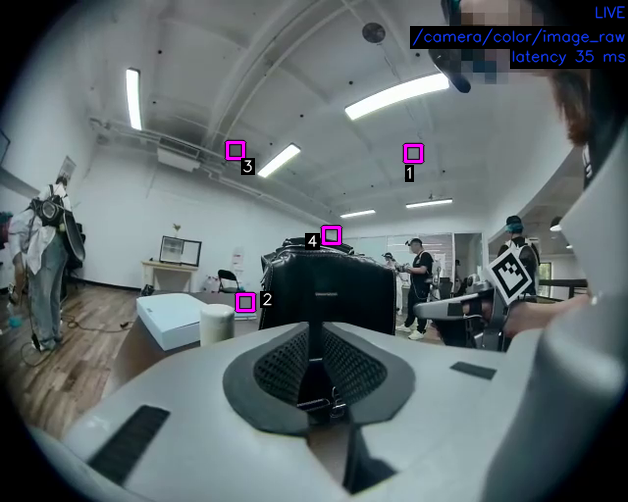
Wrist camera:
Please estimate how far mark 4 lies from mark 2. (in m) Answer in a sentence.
It's about 5.90 m.
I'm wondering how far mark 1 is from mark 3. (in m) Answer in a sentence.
They're about 4.50 m apart.
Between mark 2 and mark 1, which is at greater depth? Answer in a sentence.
It would be mark 1.
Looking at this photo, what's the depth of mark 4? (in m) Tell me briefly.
Around 6.61 m.
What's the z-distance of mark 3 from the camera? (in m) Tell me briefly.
3.17 m, roughly.
